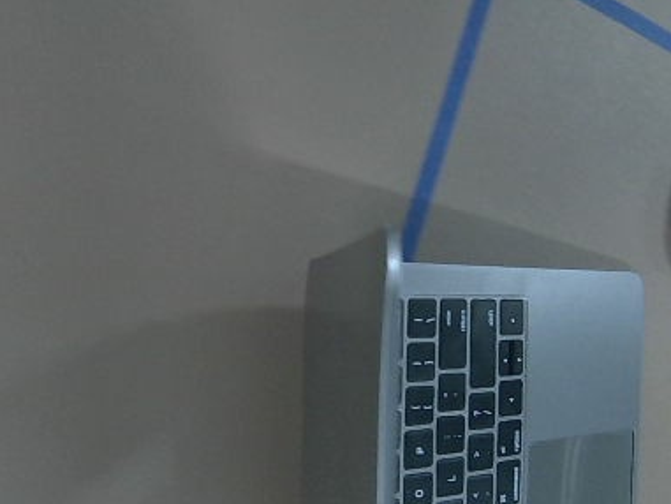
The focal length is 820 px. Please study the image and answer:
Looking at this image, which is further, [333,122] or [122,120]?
[333,122]

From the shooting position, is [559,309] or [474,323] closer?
[474,323]

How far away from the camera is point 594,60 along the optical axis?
445 millimetres

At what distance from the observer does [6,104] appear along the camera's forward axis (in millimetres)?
338

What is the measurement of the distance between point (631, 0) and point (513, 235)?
0.478 ft

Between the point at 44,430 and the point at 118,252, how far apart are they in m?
0.082

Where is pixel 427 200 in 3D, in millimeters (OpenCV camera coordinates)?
(45, -25, 407)

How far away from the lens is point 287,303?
1.247 ft

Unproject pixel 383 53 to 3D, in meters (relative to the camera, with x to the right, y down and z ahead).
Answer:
(0.023, -0.094, 0.401)

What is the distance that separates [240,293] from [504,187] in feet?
0.487

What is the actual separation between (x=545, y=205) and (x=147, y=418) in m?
0.229

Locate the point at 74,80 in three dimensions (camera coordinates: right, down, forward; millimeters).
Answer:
(-110, -73, 349)

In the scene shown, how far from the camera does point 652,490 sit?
447 millimetres

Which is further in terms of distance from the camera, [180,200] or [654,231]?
[654,231]

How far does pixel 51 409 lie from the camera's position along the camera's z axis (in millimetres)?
340

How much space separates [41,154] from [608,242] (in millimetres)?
290

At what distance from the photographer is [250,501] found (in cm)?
37.0

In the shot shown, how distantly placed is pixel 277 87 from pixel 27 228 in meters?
0.128

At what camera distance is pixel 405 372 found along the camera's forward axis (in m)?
0.339

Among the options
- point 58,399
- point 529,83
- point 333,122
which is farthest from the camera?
point 529,83

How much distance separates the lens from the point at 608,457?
411 mm

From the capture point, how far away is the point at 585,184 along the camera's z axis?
0.441 metres

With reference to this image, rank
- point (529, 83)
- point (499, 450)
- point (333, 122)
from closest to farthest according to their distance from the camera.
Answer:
1. point (499, 450)
2. point (333, 122)
3. point (529, 83)
